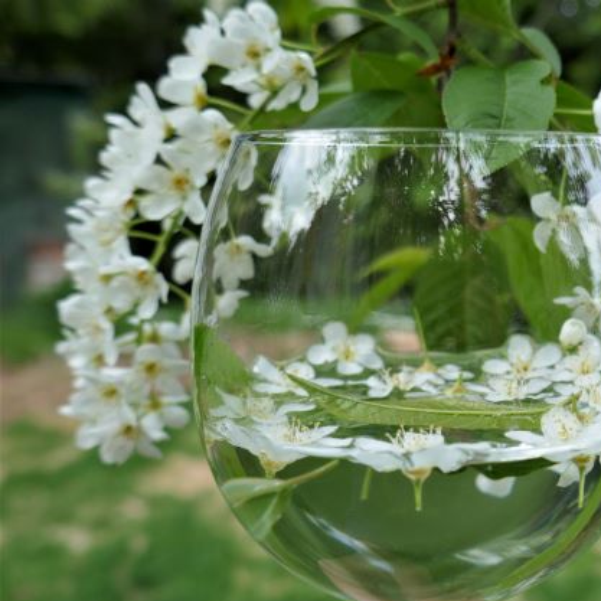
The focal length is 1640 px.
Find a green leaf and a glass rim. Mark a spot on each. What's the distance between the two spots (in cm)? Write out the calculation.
Green leaf: at (421, 410), depth ≈ 29.7 cm
Glass rim: at (421, 136), depth ≈ 28.1 cm
Difference across the image ≈ 4.8 cm
Depth difference = 29.7 - 28.1 = 1.6 cm
Straight-line distance = √(difference across the image² + depth difference²) = √(4.8² + 1.6²) = 5.1 cm
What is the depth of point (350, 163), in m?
0.290
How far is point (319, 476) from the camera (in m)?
0.289
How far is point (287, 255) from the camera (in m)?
0.302
